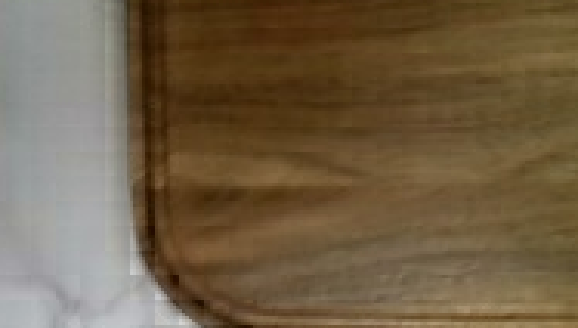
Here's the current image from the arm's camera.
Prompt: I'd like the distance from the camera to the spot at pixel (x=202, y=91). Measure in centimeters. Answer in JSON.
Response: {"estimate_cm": 38.0}

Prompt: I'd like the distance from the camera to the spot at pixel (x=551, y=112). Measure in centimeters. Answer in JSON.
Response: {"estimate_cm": 37.3}

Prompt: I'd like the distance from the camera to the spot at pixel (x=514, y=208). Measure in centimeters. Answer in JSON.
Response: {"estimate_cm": 37.0}

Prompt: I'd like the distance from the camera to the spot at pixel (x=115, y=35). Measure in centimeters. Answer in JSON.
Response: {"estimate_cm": 39.6}

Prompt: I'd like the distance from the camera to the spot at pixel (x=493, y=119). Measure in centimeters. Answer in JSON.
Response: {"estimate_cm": 37.3}

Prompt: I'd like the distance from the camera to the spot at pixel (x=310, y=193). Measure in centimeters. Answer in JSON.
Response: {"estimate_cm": 37.3}

